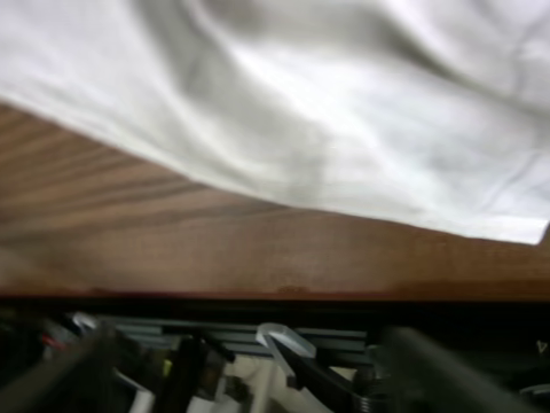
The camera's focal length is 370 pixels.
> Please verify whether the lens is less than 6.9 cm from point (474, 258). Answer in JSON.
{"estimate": false}
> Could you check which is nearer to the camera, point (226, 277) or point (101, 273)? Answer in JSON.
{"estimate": "point (226, 277)"}
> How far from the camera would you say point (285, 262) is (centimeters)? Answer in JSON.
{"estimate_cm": 21.0}
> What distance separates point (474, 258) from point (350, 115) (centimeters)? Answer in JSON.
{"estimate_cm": 9.4}
